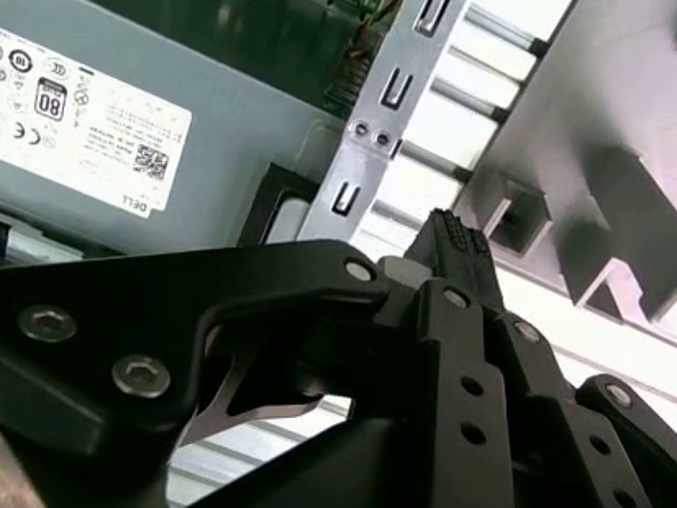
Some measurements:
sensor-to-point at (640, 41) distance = 32.4 cm.
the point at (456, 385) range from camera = 9.1 cm.
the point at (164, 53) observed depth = 20.3 cm.
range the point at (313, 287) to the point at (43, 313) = 4.1 cm.
